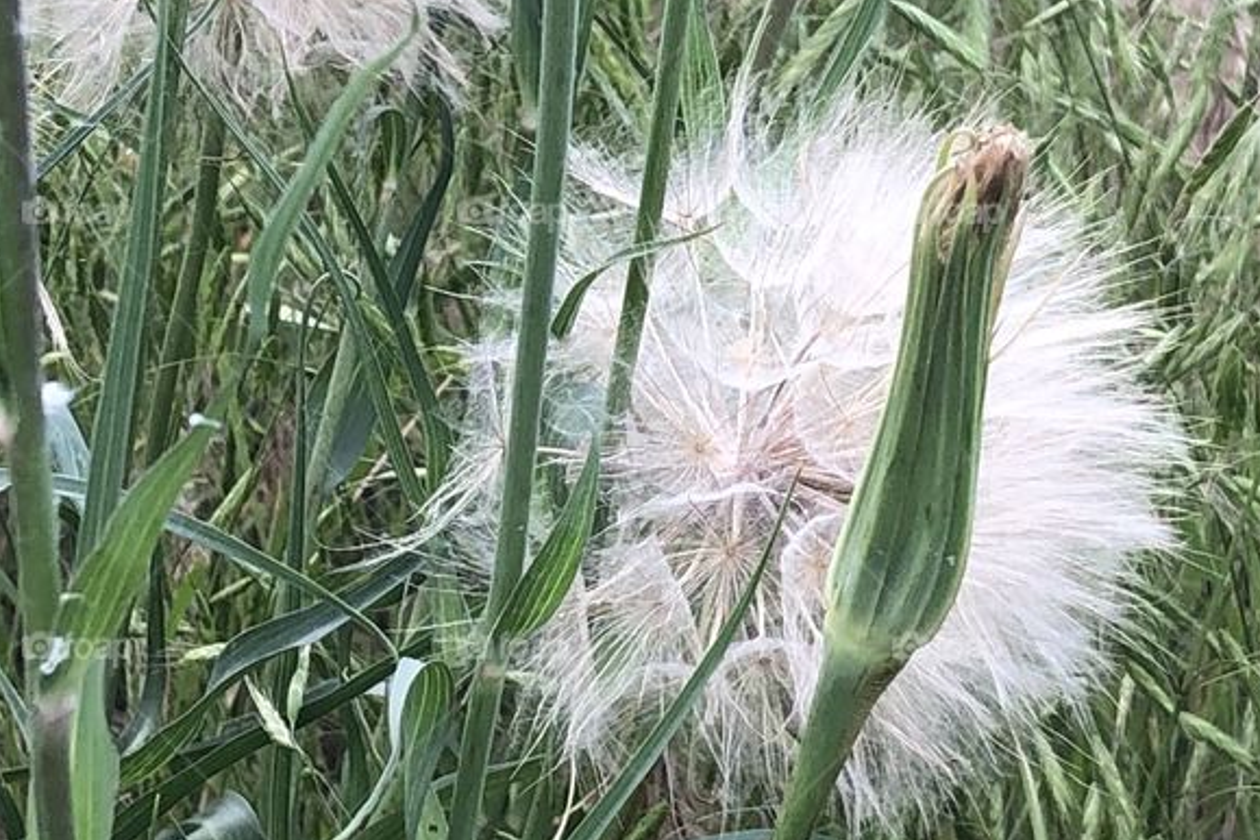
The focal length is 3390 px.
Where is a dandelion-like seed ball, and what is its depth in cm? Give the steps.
Location: (804, 451)
Opposite edges: (575, 164), (1039, 719)
Apparent span = sqrt((1039 - 575)**2 + (719 - 164)**2) = 723 px
True span ~ 9.6 cm
Distance = focal length * true span / apparent span = 3390 * 9.6 / 723 = 45.0 cm
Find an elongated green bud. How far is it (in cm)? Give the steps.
Location: (930, 412)
Opposite edges: (873, 673), (995, 129)
Apparent span = sqrt((995 - 873)**2 + (673 - 129)**2) = 558 px
True span ~ 5.9 cm
Distance = focal length * true span / apparent span = 3390 * 5.9 / 558 = 35.8 cm
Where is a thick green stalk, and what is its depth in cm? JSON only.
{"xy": [173, 42], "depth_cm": 41.6}
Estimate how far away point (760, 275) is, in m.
0.460
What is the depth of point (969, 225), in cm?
34.1
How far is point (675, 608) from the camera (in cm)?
44.8
